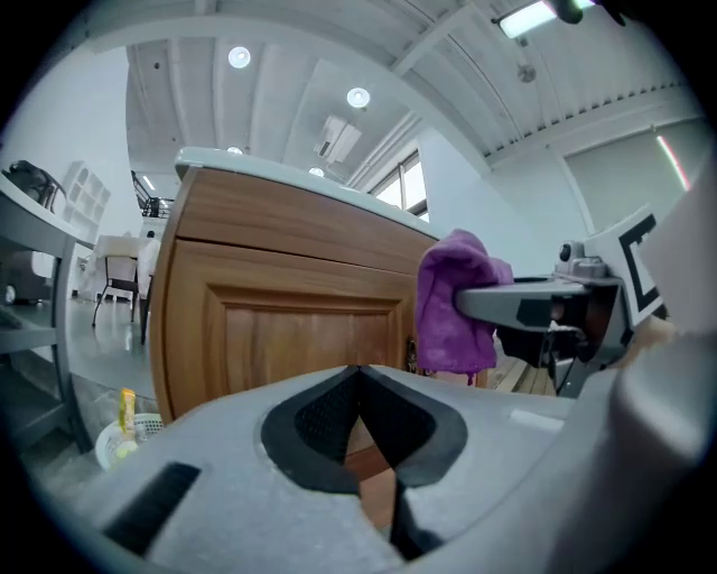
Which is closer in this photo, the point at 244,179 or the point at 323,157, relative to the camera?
the point at 244,179

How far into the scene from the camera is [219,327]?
0.116m

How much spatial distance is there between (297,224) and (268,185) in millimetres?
50

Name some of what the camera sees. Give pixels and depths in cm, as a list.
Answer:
- cloth [453, 303]: 14.1 cm

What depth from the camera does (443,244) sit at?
4.97 inches

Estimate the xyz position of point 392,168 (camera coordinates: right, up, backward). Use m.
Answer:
(1.051, 3.538, -4.566)

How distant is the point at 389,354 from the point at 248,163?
26.5 centimetres

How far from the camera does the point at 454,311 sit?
0.141 meters

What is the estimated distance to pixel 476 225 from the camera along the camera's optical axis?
87.24 inches

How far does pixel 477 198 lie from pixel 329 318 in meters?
3.098

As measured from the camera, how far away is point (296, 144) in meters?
4.294

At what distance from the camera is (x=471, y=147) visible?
1628mm

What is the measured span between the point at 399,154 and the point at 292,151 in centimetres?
343.4

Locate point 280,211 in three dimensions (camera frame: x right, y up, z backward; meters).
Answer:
(-0.074, 0.070, -0.147)

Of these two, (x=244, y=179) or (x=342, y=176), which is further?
(x=342, y=176)

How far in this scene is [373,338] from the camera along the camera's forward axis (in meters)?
0.191

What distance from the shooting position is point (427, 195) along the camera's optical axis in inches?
121.78
